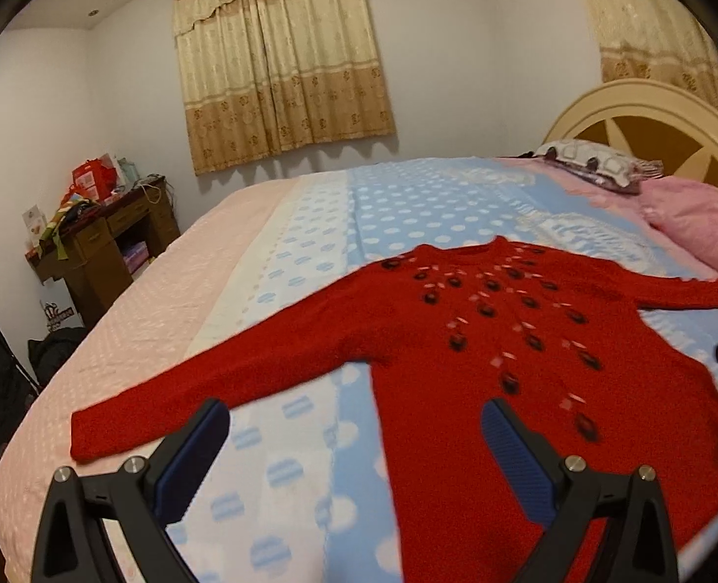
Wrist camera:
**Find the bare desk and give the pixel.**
not in view

**Which would the camera see as farther away: the surface at (230, 190) or the cluttered wooden desk?**
the surface at (230, 190)

**How far apart are the surface at (298, 258) and the surface at (158, 453) in real space, point to point (cm)? No need to be exact. Write numbers in words.**
fifty centimetres

